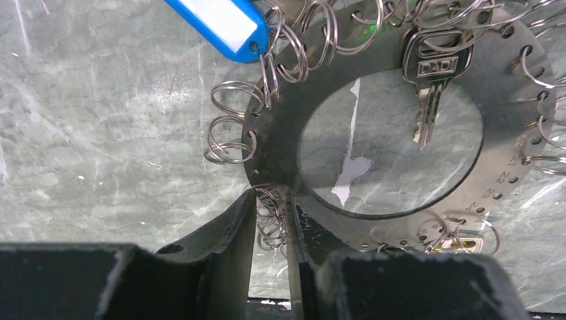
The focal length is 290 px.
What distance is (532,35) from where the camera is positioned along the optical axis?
4.18 inches

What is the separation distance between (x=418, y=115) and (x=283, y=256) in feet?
0.401

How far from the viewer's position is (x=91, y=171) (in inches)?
6.32

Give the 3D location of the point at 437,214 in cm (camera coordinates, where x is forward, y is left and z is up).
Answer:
(15.9, -8.6, -2.9)

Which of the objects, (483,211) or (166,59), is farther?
(483,211)

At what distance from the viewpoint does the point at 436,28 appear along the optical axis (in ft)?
0.349

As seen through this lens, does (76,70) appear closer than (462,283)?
No

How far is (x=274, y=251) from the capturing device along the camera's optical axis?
0.190 m

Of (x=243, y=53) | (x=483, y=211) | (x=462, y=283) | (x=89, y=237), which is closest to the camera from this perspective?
(x=462, y=283)

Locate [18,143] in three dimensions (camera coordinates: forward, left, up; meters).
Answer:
(0.152, 0.141, 0.010)

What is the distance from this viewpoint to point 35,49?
4.82 inches

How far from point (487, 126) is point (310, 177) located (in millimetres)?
85

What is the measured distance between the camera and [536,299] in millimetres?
202

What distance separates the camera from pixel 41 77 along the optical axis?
130mm

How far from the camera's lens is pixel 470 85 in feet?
0.387

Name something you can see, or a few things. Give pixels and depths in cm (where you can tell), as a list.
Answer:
- keyring [279,133]
- silver key [430,73]: 11.5 cm
- blue tag [217,23]: 10.5 cm

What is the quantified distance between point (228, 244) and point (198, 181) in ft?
0.284

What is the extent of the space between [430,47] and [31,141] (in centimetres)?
19.8
